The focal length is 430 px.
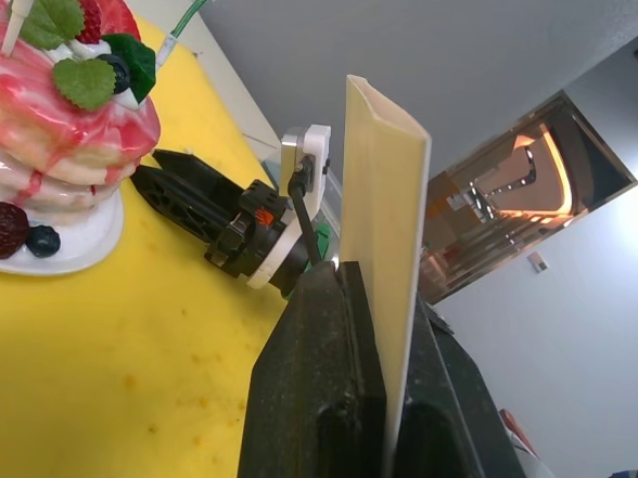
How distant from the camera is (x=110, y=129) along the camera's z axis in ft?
0.535

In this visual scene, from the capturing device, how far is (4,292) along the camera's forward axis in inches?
6.29

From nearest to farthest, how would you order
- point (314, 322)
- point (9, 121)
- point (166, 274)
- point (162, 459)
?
point (314, 322)
point (9, 121)
point (162, 459)
point (166, 274)

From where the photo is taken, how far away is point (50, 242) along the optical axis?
0.170 metres

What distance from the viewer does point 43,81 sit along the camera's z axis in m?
0.144

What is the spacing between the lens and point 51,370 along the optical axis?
156 mm

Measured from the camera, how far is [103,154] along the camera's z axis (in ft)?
0.538

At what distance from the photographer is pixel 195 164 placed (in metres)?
0.287

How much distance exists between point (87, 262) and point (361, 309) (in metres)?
0.163

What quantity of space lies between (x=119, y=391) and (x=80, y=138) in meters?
0.102

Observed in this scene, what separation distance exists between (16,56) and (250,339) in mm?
195

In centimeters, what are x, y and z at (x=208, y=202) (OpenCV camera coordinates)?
(-7.1, -2.3, 27.4)

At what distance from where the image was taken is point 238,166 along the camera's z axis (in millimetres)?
443

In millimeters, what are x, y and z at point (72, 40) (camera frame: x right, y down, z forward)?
(-89, -72, 152)

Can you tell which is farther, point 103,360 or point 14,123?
point 103,360

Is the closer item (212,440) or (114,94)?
(114,94)

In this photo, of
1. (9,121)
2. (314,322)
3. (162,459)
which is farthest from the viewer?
(162,459)

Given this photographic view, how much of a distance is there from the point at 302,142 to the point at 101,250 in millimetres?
121

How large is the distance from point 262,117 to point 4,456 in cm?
67.8

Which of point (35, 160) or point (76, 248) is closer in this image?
point (35, 160)

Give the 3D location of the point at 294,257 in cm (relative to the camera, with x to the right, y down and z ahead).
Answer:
(-1.6, 1.2, 27.7)

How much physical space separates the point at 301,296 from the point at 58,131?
0.124 m

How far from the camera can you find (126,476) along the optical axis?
156mm
